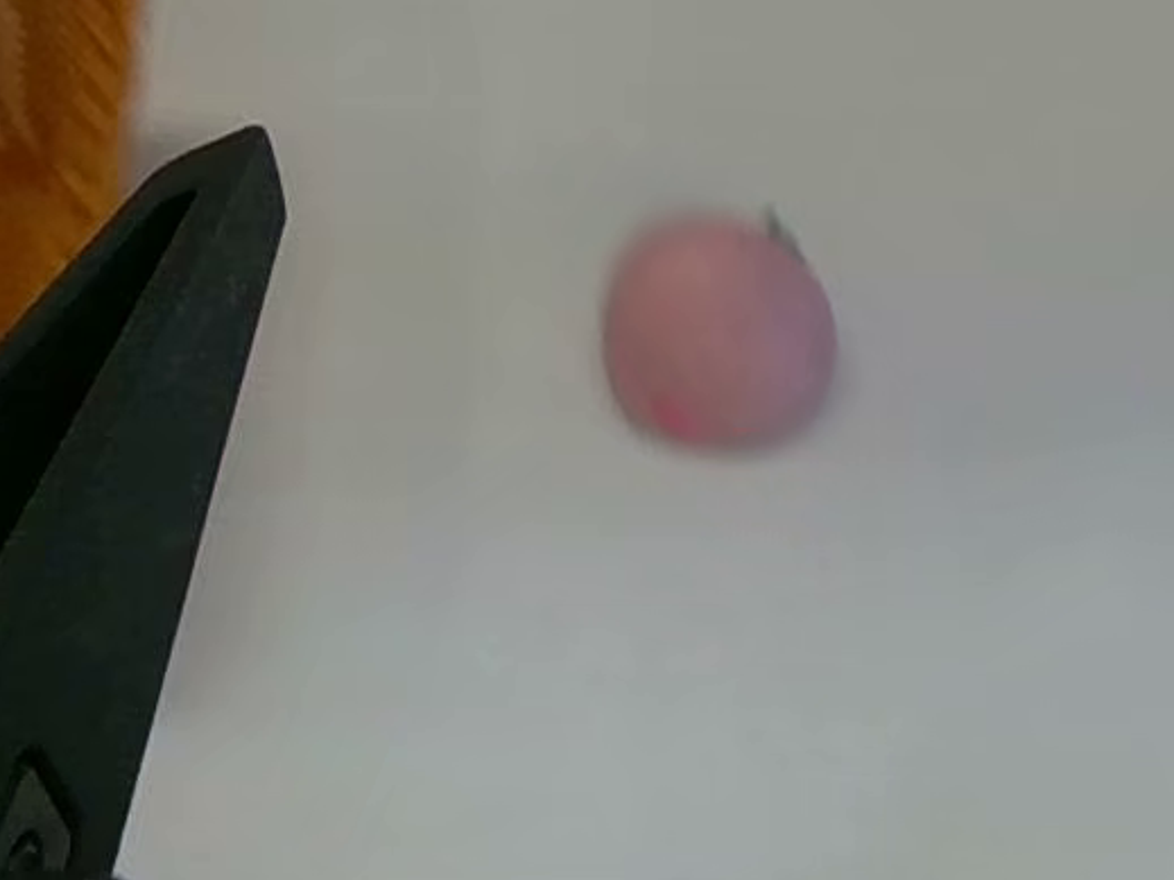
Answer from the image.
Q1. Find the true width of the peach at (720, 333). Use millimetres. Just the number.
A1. 65

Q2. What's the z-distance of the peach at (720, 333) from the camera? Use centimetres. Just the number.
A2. 37.8

